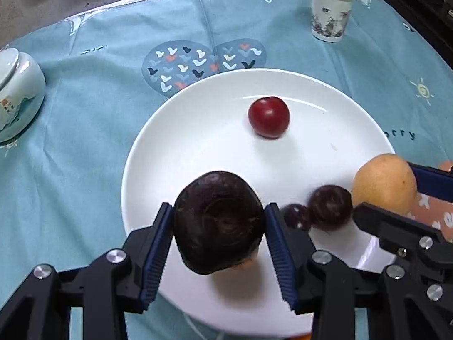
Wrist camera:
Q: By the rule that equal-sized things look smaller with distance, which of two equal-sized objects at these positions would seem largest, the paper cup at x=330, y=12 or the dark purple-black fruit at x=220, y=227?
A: The dark purple-black fruit.
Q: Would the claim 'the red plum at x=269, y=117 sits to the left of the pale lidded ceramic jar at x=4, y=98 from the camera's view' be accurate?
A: No.
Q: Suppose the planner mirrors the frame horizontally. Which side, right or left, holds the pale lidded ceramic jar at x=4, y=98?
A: Right.
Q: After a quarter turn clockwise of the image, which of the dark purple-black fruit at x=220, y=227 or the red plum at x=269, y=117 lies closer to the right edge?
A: The red plum.
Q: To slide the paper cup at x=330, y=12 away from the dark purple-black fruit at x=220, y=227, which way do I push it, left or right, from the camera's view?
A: Right.
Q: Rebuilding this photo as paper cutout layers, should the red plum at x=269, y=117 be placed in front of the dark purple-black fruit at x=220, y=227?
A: No.
